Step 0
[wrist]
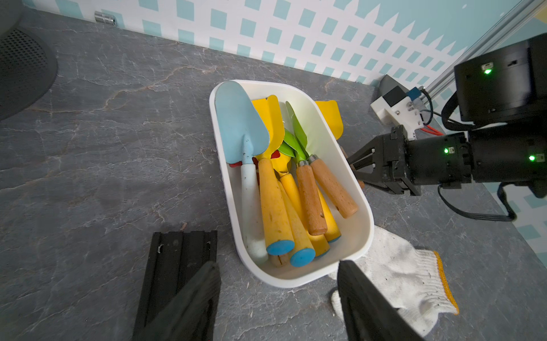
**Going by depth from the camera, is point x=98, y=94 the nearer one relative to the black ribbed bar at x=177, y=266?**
no

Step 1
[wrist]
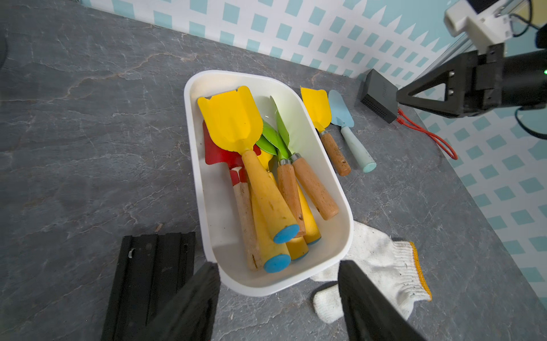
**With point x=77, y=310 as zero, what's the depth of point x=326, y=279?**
86 mm

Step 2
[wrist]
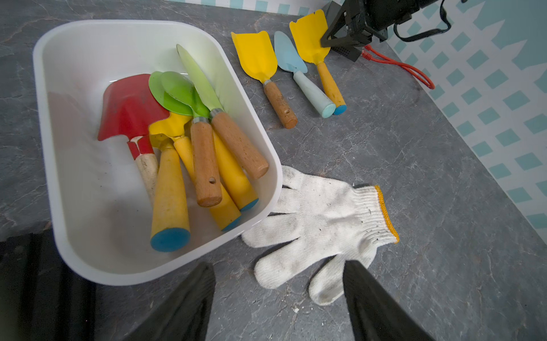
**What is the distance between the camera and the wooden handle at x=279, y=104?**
283 mm

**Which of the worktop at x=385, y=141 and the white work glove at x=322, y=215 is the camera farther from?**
the worktop

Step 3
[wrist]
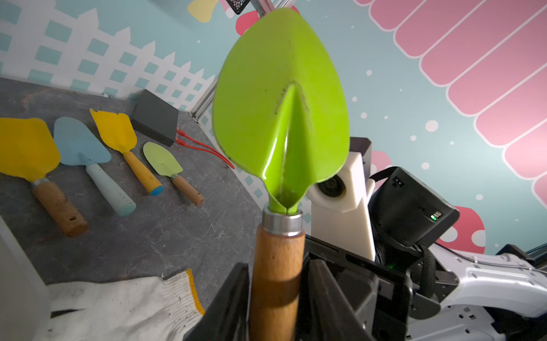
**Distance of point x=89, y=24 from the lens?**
367 mm

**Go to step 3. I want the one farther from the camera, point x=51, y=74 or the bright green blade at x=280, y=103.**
point x=51, y=74

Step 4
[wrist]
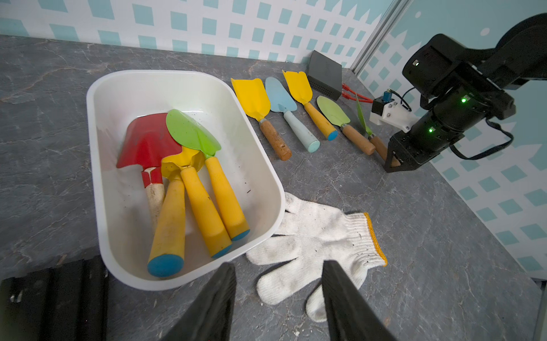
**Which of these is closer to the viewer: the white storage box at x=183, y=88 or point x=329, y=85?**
the white storage box at x=183, y=88

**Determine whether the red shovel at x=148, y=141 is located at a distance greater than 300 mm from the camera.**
no

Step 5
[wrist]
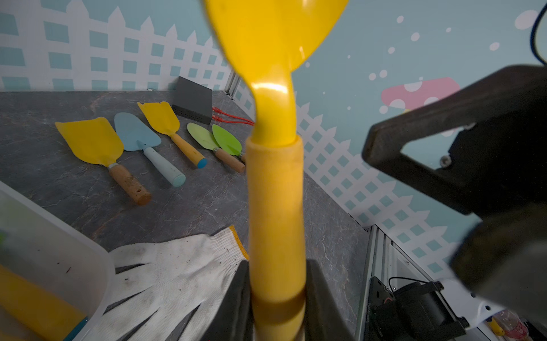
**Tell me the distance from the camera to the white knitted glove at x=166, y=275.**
262 mm

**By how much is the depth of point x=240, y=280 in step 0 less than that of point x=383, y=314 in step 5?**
174 mm

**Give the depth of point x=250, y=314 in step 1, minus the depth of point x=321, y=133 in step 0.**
-91 mm

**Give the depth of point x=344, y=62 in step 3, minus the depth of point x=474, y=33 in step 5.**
182 mm

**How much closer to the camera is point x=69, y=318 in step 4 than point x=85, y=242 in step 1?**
26 mm

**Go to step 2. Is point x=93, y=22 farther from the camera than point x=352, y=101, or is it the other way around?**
point x=352, y=101

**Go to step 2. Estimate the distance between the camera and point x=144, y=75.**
233 mm

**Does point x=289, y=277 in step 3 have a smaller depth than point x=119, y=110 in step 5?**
yes

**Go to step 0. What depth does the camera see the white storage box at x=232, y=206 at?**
174 mm

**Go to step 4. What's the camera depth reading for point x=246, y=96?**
370 mm

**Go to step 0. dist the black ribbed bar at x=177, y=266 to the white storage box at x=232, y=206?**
73 mm

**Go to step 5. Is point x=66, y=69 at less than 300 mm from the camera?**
no

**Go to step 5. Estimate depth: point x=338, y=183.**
680 mm

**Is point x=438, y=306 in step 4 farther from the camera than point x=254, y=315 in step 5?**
yes

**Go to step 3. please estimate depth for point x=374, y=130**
598 mm

